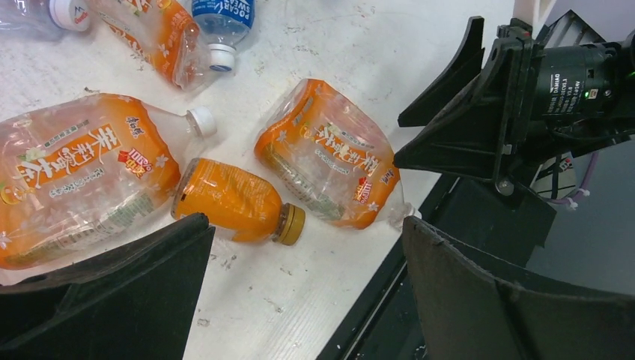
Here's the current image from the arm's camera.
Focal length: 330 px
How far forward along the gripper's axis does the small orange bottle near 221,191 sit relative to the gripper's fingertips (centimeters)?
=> Approx. 8.9 cm.
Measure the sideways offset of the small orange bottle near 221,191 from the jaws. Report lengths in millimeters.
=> 77 mm left.
